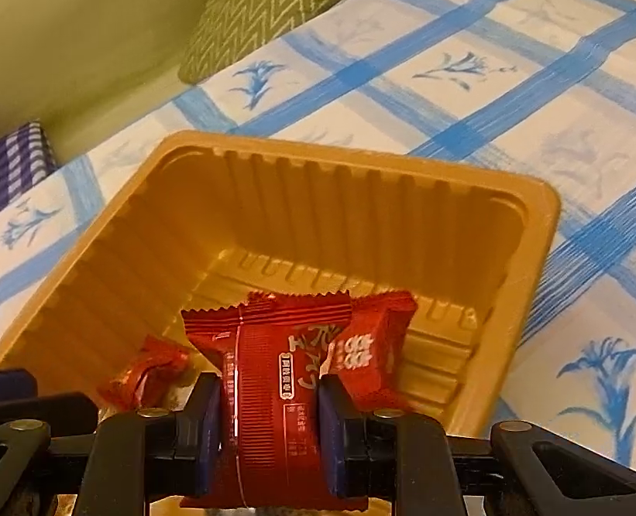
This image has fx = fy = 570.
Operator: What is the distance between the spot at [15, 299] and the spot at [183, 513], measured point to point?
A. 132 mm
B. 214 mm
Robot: B
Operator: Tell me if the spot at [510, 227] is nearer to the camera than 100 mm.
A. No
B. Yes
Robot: A
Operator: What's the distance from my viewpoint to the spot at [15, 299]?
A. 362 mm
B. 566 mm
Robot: A
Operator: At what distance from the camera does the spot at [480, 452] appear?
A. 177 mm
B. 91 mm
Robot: B
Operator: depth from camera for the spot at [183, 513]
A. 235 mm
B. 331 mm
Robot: A
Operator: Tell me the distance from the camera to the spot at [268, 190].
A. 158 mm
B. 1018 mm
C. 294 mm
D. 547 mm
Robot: C
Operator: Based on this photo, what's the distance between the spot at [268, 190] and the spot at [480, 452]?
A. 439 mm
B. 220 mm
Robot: B
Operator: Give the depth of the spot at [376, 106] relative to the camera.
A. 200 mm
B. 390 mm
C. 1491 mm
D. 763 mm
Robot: B
